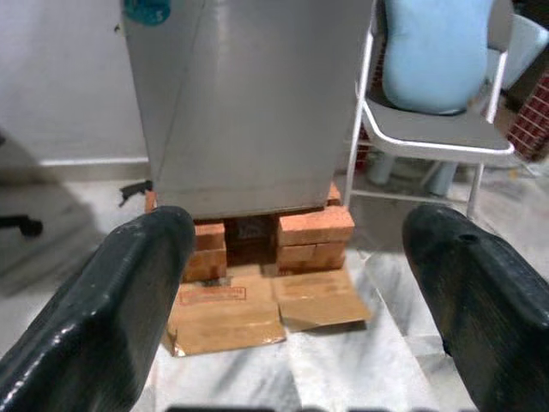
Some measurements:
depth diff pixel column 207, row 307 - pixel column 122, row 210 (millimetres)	-255
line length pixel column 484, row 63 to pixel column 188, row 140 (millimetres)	851
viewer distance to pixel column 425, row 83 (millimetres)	984
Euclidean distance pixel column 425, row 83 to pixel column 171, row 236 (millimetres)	1064
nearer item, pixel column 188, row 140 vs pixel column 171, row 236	pixel column 171, row 236
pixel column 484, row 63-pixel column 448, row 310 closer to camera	pixel column 448, row 310
